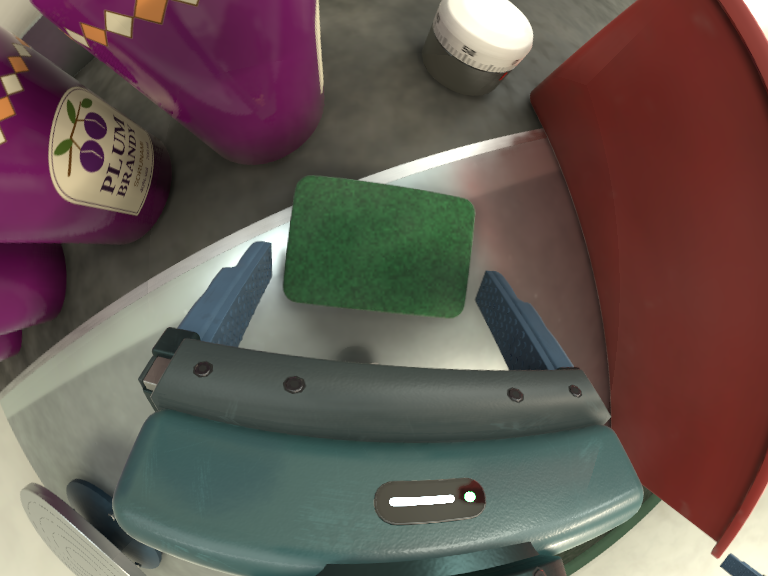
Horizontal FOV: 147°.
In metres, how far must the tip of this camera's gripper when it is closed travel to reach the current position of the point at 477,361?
0.096

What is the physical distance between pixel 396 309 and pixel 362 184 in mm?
65

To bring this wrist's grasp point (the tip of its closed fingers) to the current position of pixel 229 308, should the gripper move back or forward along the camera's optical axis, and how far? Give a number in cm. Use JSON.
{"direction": "back", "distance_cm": 6.0}

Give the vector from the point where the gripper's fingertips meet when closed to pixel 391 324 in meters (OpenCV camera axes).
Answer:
(0.007, 0.030, 0.030)

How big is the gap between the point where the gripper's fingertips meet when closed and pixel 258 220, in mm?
82

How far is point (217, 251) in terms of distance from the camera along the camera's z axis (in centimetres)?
16.6

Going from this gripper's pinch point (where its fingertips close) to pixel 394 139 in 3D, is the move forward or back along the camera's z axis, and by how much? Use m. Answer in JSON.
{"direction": "forward", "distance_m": 0.021}

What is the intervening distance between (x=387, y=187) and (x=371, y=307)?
0.061 metres

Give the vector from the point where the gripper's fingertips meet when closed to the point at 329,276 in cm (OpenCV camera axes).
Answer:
(-2.5, 0.2, -0.8)

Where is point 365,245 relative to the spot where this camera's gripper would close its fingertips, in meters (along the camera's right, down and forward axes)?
(-0.007, -0.013, -0.007)

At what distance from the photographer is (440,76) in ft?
0.538

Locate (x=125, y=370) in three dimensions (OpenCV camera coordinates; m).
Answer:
(-0.196, 0.063, 0.162)

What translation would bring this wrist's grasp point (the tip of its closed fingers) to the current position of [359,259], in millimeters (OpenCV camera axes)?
(-10, -6, -7)

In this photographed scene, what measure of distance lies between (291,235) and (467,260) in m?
0.090

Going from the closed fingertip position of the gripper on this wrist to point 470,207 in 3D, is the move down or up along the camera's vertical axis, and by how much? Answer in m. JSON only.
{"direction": "up", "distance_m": 0.035}

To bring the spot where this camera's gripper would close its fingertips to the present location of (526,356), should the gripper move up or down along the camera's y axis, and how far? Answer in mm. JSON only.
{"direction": "down", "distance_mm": 35}

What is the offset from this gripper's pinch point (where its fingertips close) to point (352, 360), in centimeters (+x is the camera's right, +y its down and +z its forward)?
(-1.8, 5.3, 2.9)

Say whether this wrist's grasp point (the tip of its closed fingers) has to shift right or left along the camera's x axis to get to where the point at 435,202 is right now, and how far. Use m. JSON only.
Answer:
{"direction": "right", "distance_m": 0.028}

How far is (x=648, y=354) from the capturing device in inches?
6.10

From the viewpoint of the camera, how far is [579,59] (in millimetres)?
117
